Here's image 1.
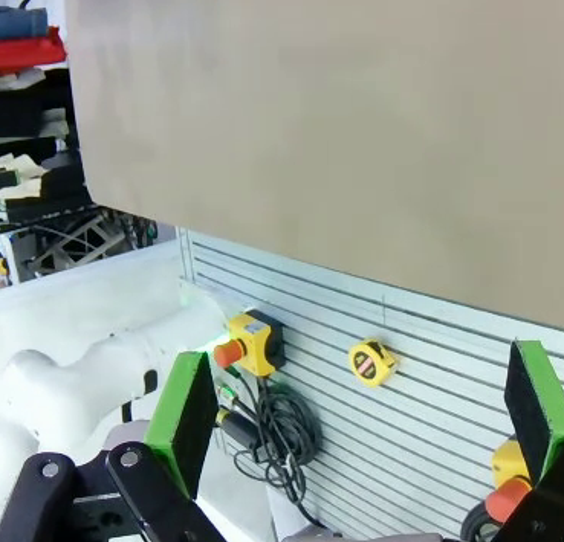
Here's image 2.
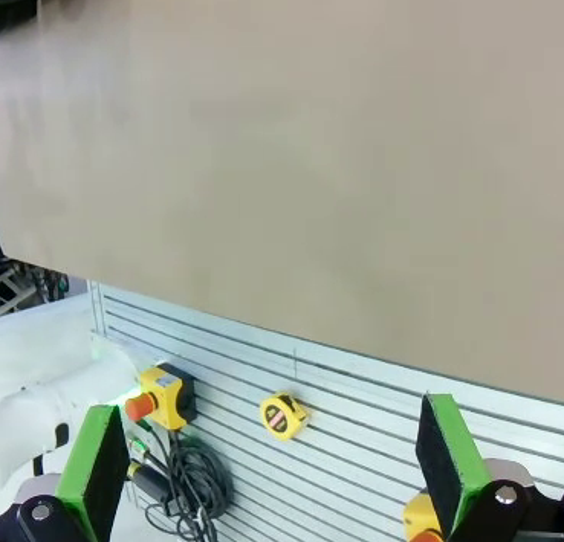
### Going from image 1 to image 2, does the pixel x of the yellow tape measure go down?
yes

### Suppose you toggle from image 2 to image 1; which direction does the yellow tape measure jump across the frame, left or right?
right

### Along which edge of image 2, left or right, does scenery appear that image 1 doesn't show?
right

